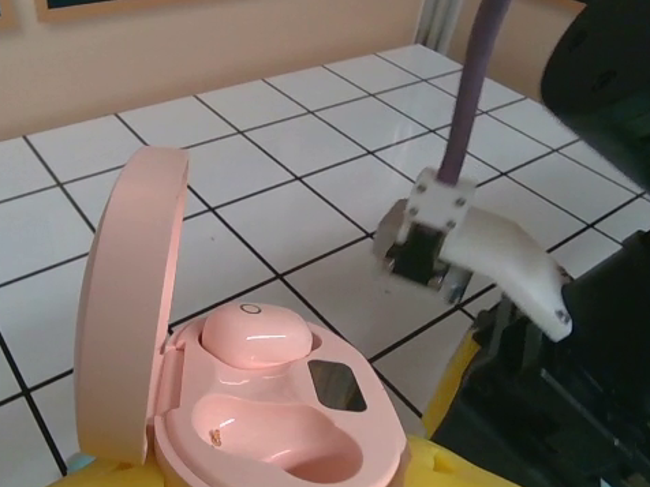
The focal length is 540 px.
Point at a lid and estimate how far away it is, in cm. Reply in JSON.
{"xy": [130, 303], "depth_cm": 6.6}
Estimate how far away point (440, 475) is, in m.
0.075
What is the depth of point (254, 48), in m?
0.669
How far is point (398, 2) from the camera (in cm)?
77.4
